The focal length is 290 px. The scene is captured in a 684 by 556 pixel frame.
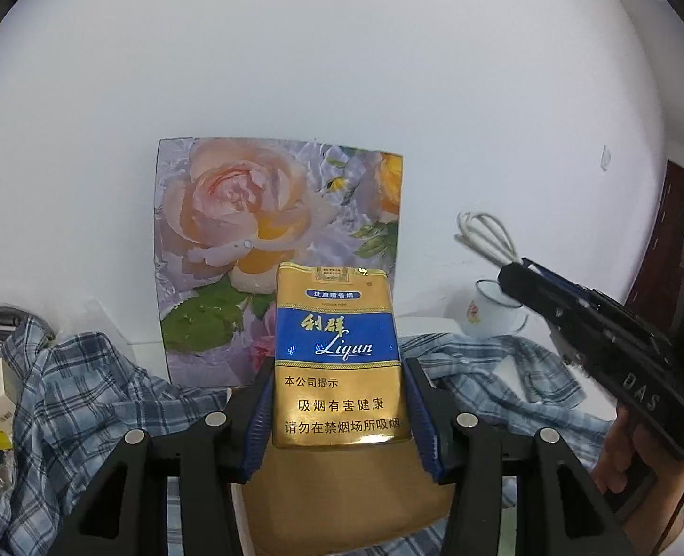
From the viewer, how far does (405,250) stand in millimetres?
495

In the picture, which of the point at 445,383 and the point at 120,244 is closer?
the point at 120,244

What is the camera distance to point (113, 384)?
0.240 meters

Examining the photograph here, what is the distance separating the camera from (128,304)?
0.332 m

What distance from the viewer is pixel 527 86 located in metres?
0.425

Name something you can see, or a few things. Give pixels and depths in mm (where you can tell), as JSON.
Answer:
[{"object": "blue plaid shirt", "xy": [83, 405]}, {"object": "brown cardboard box", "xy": [342, 503], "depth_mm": 221}, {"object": "flower-print board", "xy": [276, 253], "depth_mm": 322}]

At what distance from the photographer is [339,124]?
34.7 cm

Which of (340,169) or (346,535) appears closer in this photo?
(346,535)

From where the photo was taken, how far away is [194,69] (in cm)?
24.0

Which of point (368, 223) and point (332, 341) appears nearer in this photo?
point (332, 341)

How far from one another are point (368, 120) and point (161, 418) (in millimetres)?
444

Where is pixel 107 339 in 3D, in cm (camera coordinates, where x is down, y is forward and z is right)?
(7.1, 25.9, -28.5)

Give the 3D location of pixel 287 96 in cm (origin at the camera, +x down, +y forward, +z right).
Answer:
(-22.5, 30.3, -6.7)

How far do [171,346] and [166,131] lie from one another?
257mm

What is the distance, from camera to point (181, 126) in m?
0.268

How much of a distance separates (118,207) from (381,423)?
0.371m

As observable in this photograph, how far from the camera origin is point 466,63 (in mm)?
361

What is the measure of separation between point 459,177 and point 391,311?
0.432 metres
